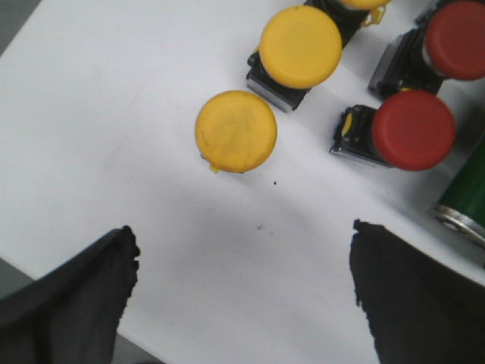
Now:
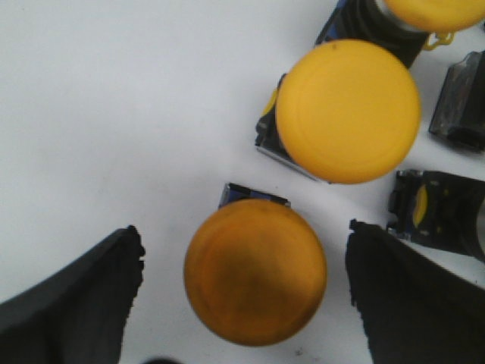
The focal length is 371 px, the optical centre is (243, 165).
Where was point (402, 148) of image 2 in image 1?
[327, 69]
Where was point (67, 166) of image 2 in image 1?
[113, 80]
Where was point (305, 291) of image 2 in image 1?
[262, 142]
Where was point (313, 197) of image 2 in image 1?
[282, 124]
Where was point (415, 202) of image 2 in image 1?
[344, 124]
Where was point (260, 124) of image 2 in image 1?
[250, 59]
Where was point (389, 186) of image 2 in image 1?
[335, 122]
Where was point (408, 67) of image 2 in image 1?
[351, 35]
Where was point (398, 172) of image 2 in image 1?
[342, 113]
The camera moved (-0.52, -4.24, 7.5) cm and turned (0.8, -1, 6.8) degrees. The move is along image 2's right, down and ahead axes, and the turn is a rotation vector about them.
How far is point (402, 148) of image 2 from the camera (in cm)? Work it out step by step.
Match in image 1: (327, 69)
Lens distortion: small
Corrected for the turn = (327, 69) rotated by (-0.8, 1, -6.8) degrees = (322, 64)
Disparity in y = 64 - 148 = -84 px
Pixels from centre = 64 - 165 = -101 px
Depth = (focal length * move down - pixels from centre * move ahead) / disparity = (371 * (-4.24) - (-101) * 7.5) / (-84) = (-1573.04 - (-757.5)) / (-84) = -815.54 / (-84) = 9.7 cm
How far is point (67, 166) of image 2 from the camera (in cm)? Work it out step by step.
Match in image 1: (113, 80)
Lens distortion: small
Corrected for the turn = (113, 80) rotated by (-0.8, 1, -6.8) degrees = (112, 101)
Disparity in y = 101 - 166 = -65 px
Pixels from centre = 101 - 165 = -64 px
Depth = (focal length * move down - pixels from centre * move ahead) / disparity = (371 * (-4.24) - (-64) * 7.5) / (-65) = (-1573.04 - (-480)) / (-65) = -1093.04 / (-65) = 16.8 cm
